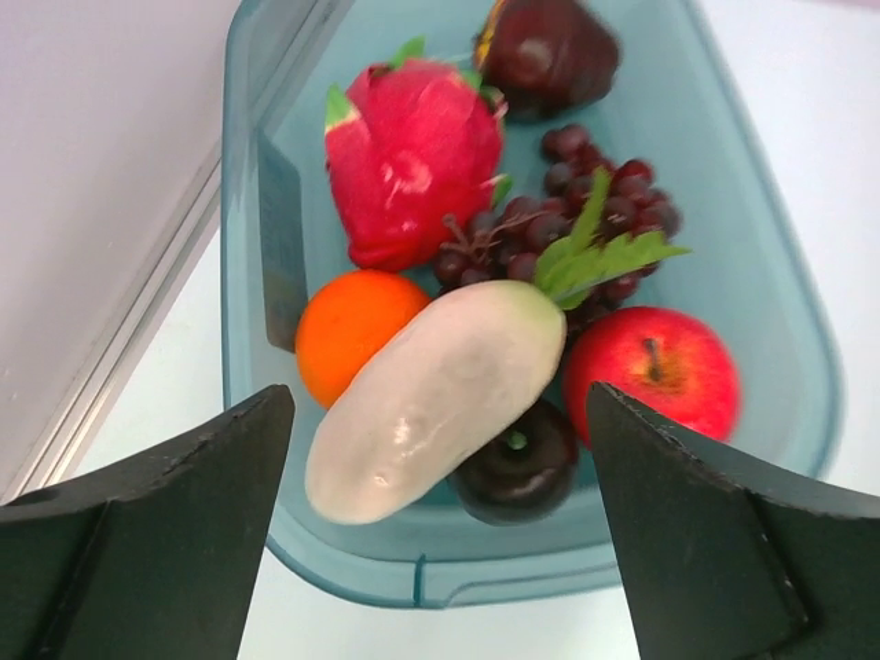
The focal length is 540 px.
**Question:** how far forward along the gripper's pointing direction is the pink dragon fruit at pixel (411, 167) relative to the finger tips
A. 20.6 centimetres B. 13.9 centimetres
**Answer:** B.

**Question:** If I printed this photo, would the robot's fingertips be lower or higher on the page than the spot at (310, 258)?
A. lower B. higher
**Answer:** A.

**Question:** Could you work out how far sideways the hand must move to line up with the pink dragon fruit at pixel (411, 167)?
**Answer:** left by 1.2 centimetres

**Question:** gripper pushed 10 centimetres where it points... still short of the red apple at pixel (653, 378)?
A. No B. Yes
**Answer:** A.

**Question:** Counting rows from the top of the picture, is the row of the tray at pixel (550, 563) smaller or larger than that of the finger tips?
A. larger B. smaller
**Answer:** A.

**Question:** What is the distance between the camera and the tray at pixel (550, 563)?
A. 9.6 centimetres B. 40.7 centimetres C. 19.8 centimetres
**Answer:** C.

